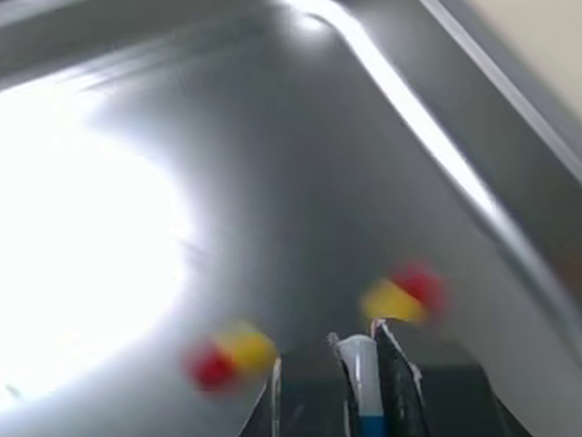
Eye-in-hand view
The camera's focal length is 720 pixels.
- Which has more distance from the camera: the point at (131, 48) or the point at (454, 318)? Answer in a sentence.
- Between the point at (454, 318) and the point at (131, 48), the one lying at greater depth is the point at (131, 48).
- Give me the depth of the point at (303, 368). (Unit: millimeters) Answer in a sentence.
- The point at (303, 368) has a depth from the camera of 79 mm.
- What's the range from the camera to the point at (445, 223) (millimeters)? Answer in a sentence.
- The scene depth at the point at (445, 223) is 208 mm.
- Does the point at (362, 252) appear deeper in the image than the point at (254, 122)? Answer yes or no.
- No
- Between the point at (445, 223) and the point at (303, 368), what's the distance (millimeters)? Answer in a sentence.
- In the real scene, the point at (445, 223) and the point at (303, 368) are separated by 137 mm, point to point.
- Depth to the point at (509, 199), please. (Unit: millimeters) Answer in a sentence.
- The point at (509, 199) sits 204 mm from the camera.
